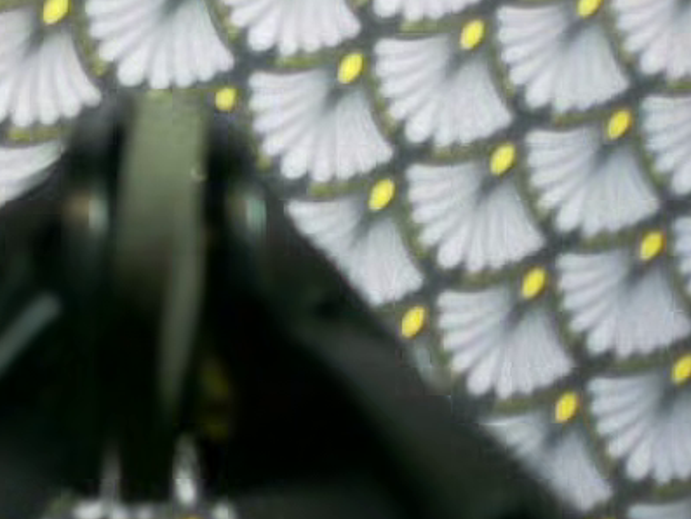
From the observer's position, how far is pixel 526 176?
21.5 cm

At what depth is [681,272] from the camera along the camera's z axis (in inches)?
8.92

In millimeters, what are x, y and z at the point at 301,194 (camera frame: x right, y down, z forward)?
(-10, -14, 198)

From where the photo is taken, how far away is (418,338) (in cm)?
20.6

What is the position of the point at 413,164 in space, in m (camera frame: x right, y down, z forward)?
(0.013, -0.020, 0.207)

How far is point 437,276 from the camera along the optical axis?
0.683 ft

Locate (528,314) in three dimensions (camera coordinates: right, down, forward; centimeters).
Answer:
(3.7, 1.1, 21.4)

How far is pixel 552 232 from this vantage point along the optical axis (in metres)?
0.22

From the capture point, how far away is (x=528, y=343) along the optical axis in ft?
0.70

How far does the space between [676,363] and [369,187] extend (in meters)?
0.08

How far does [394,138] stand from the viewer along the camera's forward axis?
0.674 ft

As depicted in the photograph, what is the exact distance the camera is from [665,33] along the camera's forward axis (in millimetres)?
226

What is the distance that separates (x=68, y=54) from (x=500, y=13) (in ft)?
0.30

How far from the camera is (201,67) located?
191 millimetres
